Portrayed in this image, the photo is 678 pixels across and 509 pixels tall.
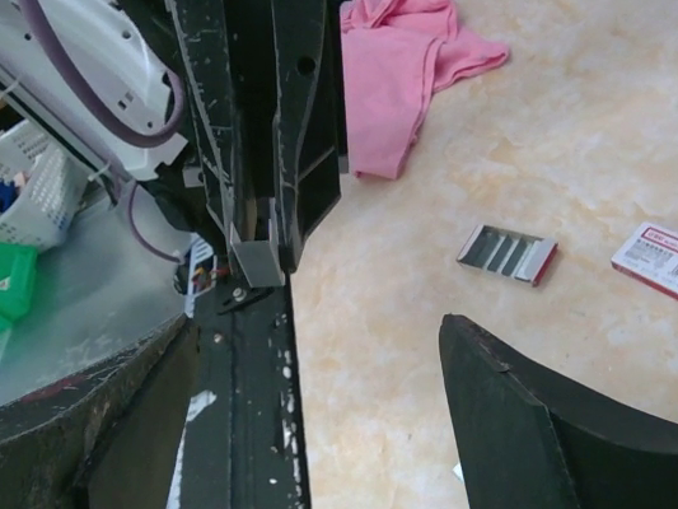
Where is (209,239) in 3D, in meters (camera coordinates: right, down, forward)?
(-0.142, -0.016, 0.601)

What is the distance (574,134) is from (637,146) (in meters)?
0.057

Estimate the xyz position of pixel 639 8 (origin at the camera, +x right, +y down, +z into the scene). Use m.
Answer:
(0.298, -0.245, 0.540)

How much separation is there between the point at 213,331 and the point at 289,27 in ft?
1.337

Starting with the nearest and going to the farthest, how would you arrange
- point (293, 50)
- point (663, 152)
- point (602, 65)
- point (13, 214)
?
point (293, 50) < point (663, 152) < point (602, 65) < point (13, 214)

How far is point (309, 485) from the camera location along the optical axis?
0.415 metres

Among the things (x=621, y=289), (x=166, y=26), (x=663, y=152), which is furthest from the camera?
(x=663, y=152)

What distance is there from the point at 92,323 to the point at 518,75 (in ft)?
1.930

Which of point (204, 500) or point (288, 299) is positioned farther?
point (288, 299)

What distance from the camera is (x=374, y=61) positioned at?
26.21 inches

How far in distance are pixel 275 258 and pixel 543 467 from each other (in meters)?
0.121

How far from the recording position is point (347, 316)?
0.498 meters

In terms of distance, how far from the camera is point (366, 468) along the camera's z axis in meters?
0.400

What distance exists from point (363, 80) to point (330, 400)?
1.282 feet

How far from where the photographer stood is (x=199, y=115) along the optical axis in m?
0.229

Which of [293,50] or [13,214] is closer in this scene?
[293,50]

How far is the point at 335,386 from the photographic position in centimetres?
45.8

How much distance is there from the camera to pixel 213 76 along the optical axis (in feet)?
0.686

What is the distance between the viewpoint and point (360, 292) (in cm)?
50.6

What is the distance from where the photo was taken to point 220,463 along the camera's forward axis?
0.462m

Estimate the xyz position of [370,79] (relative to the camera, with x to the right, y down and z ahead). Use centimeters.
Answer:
(3.8, -21.0, 65.6)

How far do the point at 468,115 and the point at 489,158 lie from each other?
7.6cm

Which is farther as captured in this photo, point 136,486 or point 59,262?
point 59,262
